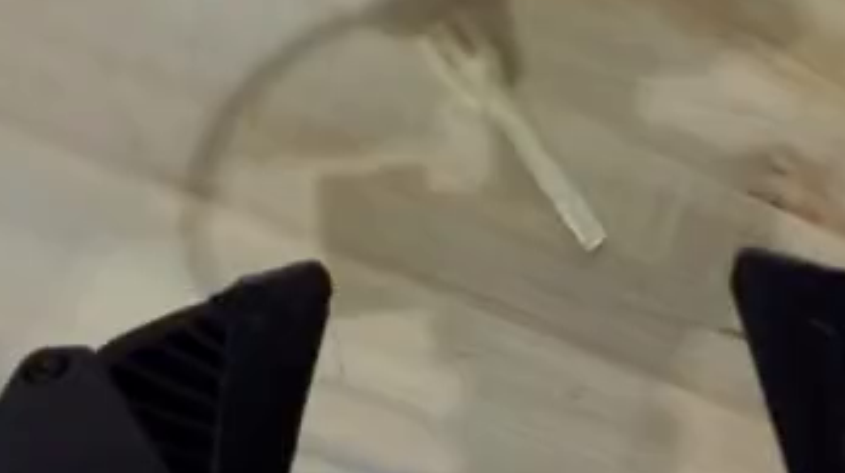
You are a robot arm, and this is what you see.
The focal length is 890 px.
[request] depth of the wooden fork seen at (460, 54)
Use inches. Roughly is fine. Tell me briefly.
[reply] Approximately 14 in.
